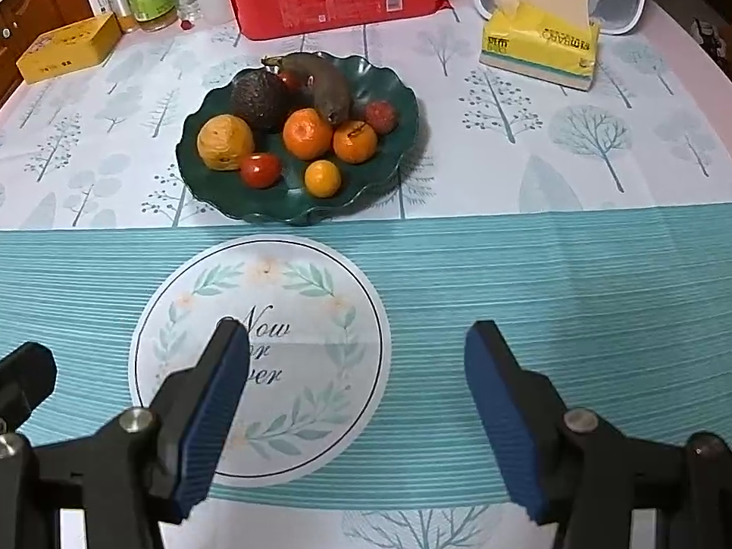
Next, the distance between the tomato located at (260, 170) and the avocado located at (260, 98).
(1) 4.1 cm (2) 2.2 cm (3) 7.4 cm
3
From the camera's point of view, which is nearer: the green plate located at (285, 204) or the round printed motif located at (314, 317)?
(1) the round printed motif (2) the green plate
1
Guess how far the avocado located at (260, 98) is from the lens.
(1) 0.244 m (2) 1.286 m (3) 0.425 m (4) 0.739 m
3
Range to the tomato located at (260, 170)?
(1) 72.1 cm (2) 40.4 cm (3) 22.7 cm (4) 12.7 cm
2
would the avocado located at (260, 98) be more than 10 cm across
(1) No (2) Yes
1
